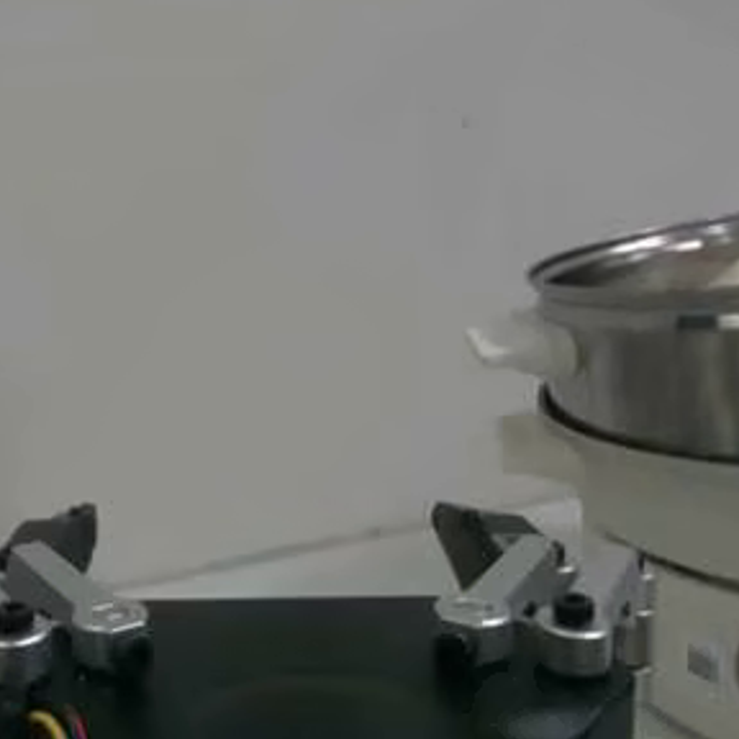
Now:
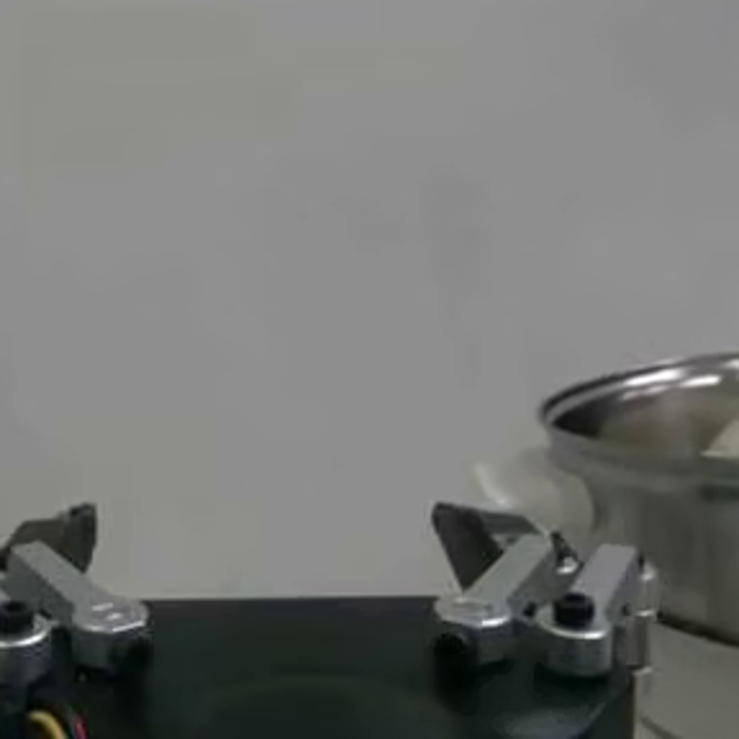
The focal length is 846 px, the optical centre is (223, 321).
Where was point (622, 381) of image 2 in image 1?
[608, 248]
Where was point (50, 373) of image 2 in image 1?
[59, 271]
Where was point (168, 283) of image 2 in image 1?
[170, 180]
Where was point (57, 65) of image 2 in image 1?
out of view
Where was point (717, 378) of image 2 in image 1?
[698, 243]
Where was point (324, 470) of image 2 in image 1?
[327, 355]
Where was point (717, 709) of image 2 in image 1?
[690, 522]
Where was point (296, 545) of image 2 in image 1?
[302, 427]
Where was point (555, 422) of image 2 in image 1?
[543, 282]
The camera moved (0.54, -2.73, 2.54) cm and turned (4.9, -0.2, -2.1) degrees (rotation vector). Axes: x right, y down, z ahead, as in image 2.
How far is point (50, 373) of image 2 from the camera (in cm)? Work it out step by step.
Same point in image 1: (59, 271)
Lens distortion: small
Corrected for the turn = (59, 271) rotated by (-4.9, 0.2, 2.1) degrees = (63, 337)
Parallax in y = 337 - 373 = -36 px
Pixels from centre = 337 - 321 = 16 px
Depth = (focal length * move down - pixels from centre * move ahead) / parallax = (846 * (-2.73) - 16 * 2.54) / (-36) = (-2309.58 - 40.64) / (-36) = -2350.22 / (-36) = 65.3 cm
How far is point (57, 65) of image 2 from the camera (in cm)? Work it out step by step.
Same point in image 1: out of view, so can't triangulate
Estimated depth ≈ 65.0 cm
